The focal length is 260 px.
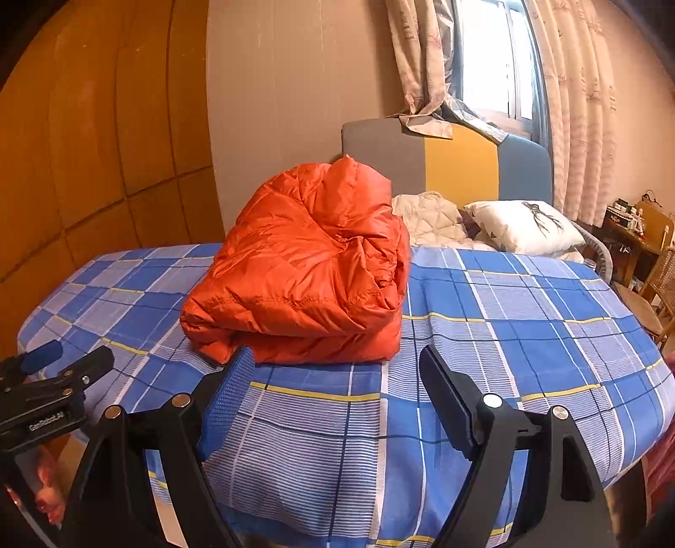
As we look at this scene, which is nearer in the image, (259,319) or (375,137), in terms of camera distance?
(259,319)

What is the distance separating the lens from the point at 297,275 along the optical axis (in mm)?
248

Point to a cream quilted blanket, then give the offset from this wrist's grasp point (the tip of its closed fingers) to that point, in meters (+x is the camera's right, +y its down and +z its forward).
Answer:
[426,219], offset (0.360, -0.289, 0.852)

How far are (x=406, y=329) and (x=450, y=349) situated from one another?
71mm

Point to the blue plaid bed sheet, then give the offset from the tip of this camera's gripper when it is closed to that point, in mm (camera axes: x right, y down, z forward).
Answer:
[527,316], offset (340, 24, 241)

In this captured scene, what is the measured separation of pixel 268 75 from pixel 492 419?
5.806 feet

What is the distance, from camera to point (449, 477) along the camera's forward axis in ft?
0.57

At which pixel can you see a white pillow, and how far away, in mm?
(519, 228), 754 mm

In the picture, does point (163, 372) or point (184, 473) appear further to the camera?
point (163, 372)

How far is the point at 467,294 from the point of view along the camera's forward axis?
17.15 inches

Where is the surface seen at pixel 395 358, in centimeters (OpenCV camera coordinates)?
(7.4, 9.5, 31.2)

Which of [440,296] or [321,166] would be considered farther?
[440,296]

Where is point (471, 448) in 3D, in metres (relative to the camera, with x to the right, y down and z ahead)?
(0.041, 0.051, 0.060)

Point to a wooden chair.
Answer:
[658,295]

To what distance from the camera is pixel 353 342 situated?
0.28 meters

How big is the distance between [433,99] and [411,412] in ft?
4.13

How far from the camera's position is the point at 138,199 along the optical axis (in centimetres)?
94.8

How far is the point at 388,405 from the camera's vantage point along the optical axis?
24.3cm

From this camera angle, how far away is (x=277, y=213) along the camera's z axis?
33.3 cm

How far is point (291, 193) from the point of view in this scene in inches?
13.99

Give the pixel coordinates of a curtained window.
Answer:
(494,55)

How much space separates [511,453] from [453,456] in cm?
19.8
